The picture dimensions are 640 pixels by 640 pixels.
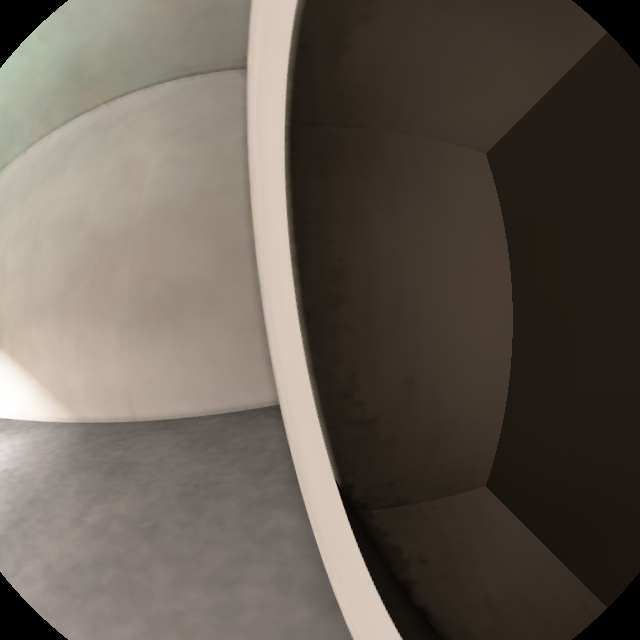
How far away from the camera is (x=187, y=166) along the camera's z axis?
114.7 cm

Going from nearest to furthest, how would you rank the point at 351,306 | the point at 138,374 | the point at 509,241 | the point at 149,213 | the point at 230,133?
the point at 509,241, the point at 351,306, the point at 138,374, the point at 149,213, the point at 230,133

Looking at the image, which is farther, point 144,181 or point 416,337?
point 144,181

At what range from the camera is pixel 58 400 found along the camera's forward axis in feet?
2.773

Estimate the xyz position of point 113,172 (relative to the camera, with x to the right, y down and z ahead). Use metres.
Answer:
(-1.399, -0.999, 1.023)

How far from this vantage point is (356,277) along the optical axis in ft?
0.685

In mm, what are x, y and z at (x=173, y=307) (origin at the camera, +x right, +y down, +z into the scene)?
(-742, -63, 1091)

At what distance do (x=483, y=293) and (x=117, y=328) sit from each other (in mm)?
1479

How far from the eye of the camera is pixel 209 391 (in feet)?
3.605

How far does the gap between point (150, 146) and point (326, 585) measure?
2.126 m

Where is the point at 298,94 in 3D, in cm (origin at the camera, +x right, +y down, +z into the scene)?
(-3.4, -35.8, 27.2)

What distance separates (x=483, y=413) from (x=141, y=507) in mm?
648

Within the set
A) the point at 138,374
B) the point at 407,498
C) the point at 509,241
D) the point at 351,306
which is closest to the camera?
the point at 509,241

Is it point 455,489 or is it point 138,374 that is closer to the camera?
point 455,489

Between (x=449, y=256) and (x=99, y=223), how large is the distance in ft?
5.831

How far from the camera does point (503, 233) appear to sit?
0.067 metres

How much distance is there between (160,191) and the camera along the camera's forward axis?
1.103 metres

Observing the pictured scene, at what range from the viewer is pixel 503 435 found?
74mm

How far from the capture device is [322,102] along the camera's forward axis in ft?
0.640

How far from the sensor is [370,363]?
20.7cm

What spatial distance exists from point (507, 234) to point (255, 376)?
3.924 ft

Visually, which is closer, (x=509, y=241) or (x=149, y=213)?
(x=509, y=241)

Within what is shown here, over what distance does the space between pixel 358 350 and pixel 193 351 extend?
1.098 metres
